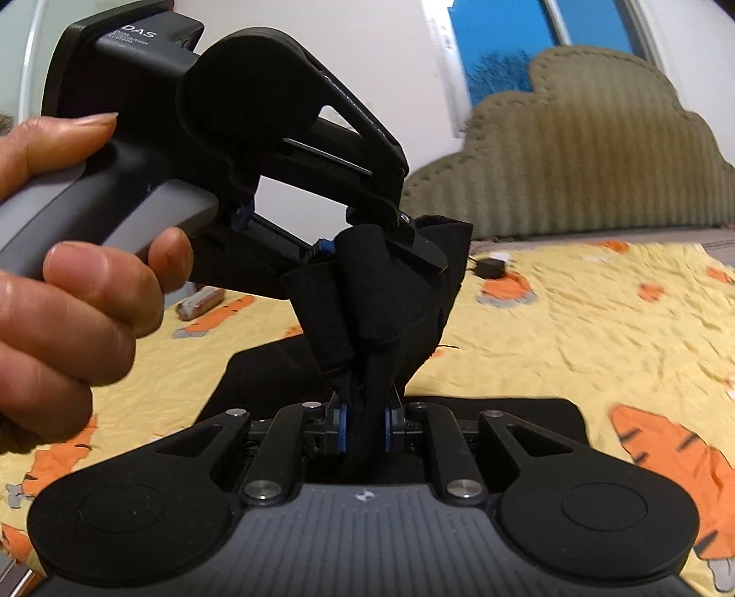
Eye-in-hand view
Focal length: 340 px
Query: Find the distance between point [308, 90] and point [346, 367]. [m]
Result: 0.098
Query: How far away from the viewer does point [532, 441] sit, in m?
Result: 0.075
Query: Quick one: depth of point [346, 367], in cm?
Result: 12.7
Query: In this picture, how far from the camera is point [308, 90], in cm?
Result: 9.2
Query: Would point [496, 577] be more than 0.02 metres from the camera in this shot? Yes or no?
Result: Yes.
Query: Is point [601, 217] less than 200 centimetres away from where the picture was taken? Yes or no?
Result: Yes.
